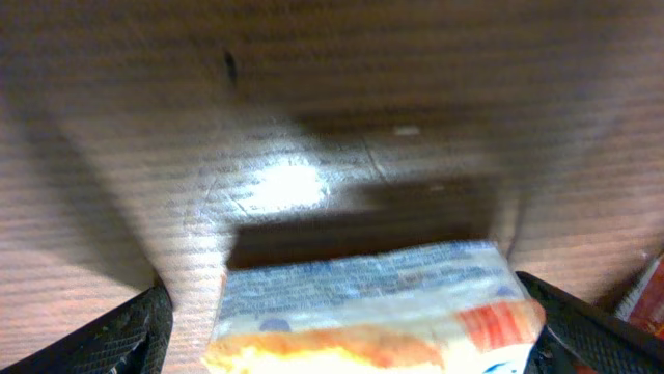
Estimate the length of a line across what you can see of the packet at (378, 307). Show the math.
Actual size ≈ 7.6 cm
Edge pixels: (219, 309), (540, 306)
Size in the image = √((540 - 219)² + (309 - 306)²) = 321 px
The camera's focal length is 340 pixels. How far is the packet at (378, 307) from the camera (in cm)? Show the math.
Depth = focal length · actual size / size in the image = 340 · 7.6 / 321 = 8.0 cm
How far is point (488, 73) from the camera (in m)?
0.07
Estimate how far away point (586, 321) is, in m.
0.07
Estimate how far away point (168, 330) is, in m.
0.09
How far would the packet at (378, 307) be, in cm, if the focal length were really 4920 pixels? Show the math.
Depth = focal length · actual size / size in the image = 4920 · 7.6 / 321 = 116.5 cm
